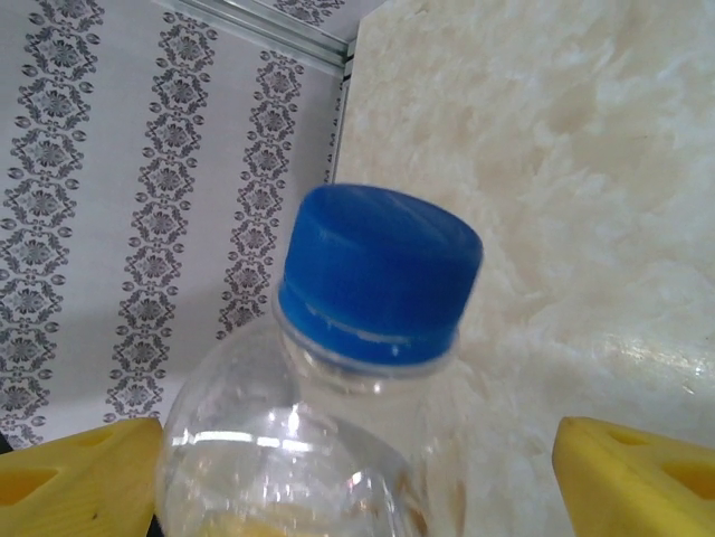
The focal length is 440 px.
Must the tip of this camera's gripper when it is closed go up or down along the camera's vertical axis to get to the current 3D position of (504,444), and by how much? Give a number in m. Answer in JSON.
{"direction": "down", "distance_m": 0.093}

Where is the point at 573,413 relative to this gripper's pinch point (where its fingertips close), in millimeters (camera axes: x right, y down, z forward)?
(141, 56, 193)

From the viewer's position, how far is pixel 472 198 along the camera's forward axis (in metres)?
0.387

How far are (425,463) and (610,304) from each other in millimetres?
218

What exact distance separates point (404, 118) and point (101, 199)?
1.290ft

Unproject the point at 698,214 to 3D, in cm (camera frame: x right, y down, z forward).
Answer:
(18.8, -3.3, 24.0)

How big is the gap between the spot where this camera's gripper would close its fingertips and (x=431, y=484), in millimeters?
336

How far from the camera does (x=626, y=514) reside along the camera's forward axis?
7.2 centimetres

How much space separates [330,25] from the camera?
0.623 m

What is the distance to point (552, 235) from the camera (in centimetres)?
31.5

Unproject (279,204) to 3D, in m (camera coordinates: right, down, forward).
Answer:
(-0.120, -0.107, 0.680)

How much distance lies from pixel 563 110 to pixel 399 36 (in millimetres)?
273

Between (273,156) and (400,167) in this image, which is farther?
(273,156)

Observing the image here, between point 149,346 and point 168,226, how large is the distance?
16.7 centimetres

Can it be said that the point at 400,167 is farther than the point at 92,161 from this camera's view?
No

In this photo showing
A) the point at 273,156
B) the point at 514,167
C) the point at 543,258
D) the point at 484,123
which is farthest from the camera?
the point at 273,156

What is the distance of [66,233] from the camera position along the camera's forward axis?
1.769ft

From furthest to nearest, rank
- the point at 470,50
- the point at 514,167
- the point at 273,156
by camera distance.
the point at 273,156
the point at 470,50
the point at 514,167

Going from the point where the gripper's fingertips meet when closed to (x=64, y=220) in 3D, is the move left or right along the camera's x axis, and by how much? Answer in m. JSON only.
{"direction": "left", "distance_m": 0.363}

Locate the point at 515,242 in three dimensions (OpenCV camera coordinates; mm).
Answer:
(123, -24, 342)

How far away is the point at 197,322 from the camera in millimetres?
635

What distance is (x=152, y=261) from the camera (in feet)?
1.953

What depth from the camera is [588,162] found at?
29.9 cm

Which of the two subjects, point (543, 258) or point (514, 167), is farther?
point (514, 167)

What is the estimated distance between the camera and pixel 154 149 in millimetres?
581

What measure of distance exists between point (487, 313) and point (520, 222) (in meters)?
0.077

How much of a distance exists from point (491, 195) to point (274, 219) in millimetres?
393
